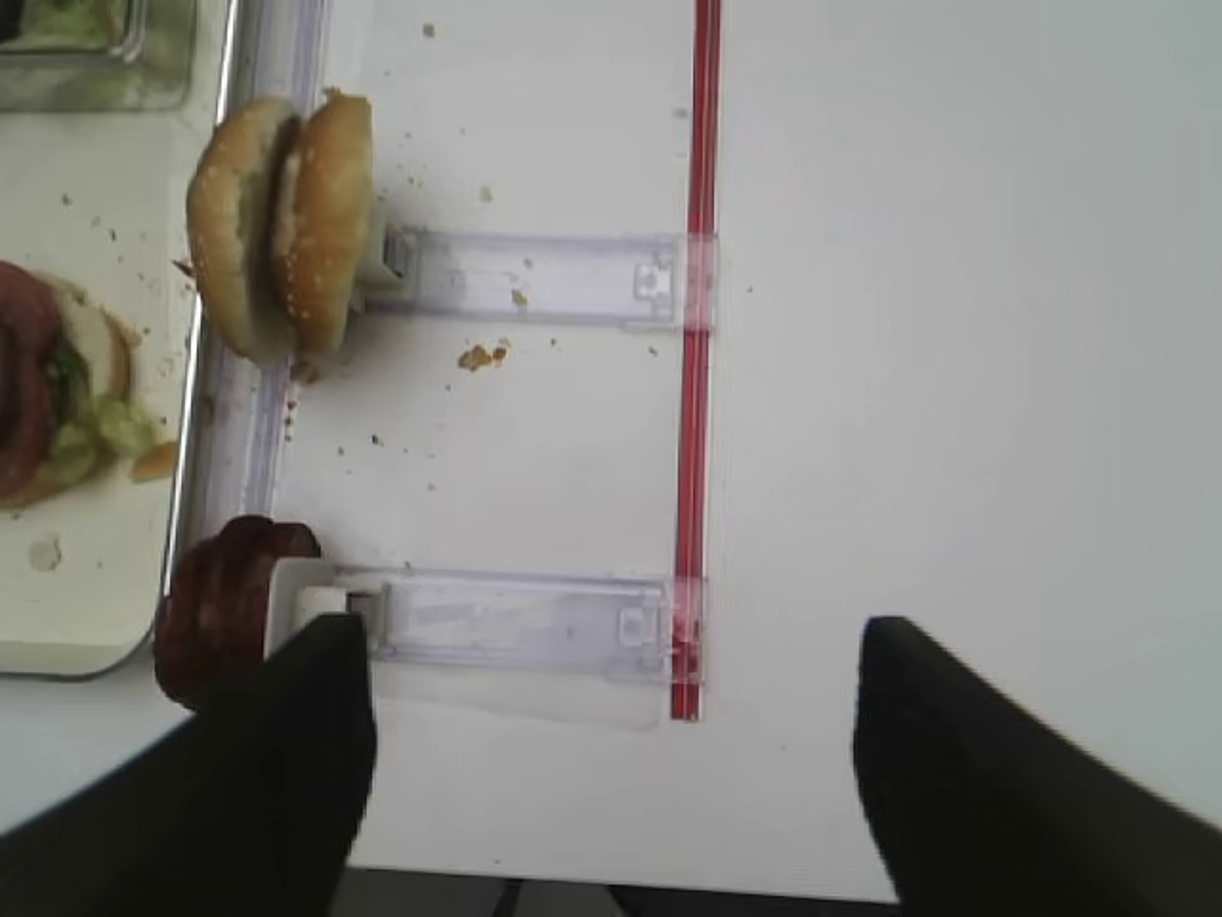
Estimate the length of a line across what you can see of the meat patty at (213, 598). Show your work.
Real size ≈ 3.1 cm
Opposite edges: (174, 577), (263, 626)
Apparent size = √((263 - 174)² + (626 - 577)²) = 102 px
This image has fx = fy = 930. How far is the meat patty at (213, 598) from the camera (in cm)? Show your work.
Distance from the camera = focal length × real size / apparent size = 930 × 3.1 / 102 = 28.3 cm
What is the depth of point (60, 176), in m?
0.376
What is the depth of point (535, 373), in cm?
35.9
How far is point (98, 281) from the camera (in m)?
0.367
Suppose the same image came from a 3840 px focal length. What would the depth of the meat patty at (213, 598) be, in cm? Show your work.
Distance from the camera = focal length × real size / apparent size = 3840 × 3.1 / 102 = 116.7 cm
